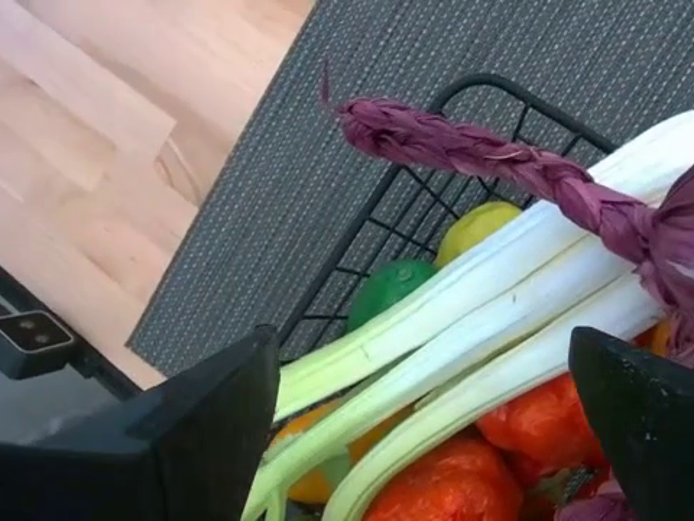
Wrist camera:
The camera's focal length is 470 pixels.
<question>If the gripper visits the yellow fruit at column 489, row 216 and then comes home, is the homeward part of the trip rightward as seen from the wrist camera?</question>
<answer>no</answer>
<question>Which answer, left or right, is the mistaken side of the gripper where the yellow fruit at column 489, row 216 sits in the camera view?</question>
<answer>left</answer>
